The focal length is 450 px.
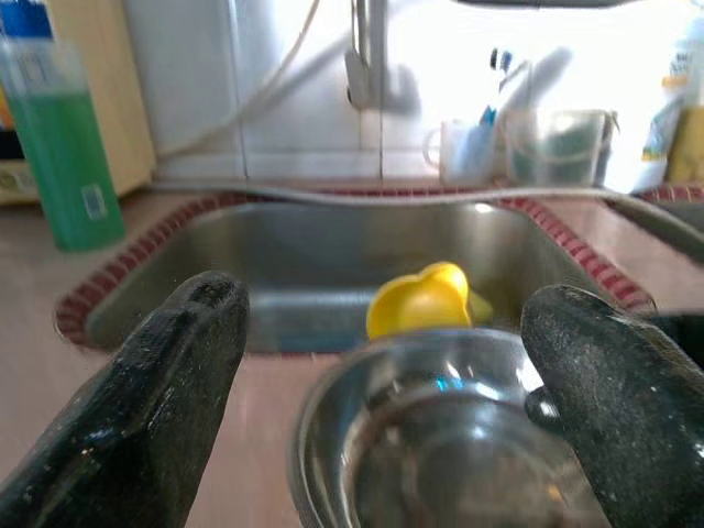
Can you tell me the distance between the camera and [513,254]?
52.2 centimetres

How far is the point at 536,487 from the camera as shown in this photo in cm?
17.8

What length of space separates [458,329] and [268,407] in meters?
0.104

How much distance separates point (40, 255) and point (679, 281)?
0.532m

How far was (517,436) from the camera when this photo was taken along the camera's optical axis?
0.200m

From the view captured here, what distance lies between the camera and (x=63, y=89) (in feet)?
1.154

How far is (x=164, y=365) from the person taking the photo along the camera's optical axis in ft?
0.212

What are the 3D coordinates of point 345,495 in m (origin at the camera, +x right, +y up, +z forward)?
(-0.004, -0.091, 0.170)

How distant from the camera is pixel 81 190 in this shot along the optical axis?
14.90 inches

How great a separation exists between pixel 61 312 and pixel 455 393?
0.893ft

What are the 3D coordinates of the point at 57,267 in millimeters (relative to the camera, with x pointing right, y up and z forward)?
(-252, -5, 367)

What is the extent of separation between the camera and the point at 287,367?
9.69 inches

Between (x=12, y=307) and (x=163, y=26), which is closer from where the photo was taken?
(x=12, y=307)

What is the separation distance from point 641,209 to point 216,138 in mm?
553

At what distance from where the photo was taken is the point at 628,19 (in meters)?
0.504

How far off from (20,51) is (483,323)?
51.1 cm

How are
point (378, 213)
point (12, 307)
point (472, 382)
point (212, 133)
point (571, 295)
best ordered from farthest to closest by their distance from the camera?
point (212, 133)
point (378, 213)
point (12, 307)
point (472, 382)
point (571, 295)

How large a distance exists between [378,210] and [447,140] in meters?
0.125

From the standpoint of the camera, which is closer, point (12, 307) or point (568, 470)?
point (568, 470)

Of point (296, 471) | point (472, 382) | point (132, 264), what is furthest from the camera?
point (132, 264)

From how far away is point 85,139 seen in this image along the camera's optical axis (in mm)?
372

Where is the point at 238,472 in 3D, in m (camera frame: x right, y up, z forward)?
(-0.051, -0.089, 0.185)

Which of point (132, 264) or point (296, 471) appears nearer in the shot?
point (296, 471)
